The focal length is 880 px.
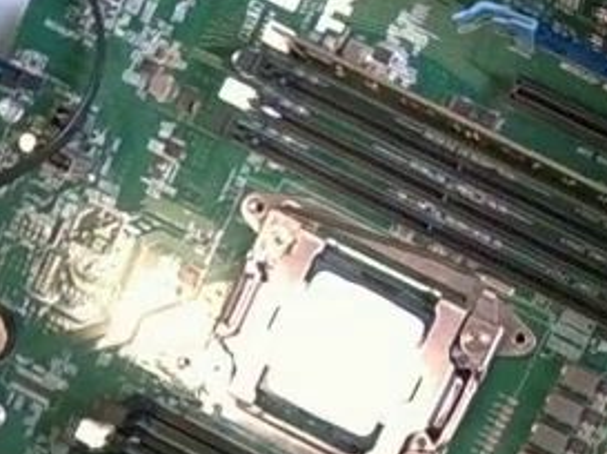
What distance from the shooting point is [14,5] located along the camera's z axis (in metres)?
0.33

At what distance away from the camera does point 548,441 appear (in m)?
0.26

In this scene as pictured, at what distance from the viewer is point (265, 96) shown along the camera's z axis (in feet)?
0.93

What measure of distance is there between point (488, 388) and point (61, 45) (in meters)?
0.18

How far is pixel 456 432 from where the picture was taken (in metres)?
0.27

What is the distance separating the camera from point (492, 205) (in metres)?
0.27

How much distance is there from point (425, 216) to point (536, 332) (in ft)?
0.16

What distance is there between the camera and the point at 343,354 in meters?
0.27

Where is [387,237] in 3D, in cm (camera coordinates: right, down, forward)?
(2.5, 0.3, 25.7)

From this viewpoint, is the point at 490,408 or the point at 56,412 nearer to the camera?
the point at 490,408

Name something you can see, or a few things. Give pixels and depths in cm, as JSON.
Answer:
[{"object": "green motherboard", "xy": [150, 3], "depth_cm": 30.1}, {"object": "cpu", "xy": [339, 337], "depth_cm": 27.2}]

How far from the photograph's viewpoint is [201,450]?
0.29 m

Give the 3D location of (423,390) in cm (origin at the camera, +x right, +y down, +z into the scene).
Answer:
(3.7, 5.0, 26.4)

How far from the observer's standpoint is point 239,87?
0.895 ft

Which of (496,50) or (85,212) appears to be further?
(85,212)

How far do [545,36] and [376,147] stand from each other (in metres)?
0.06

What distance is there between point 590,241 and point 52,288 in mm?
176
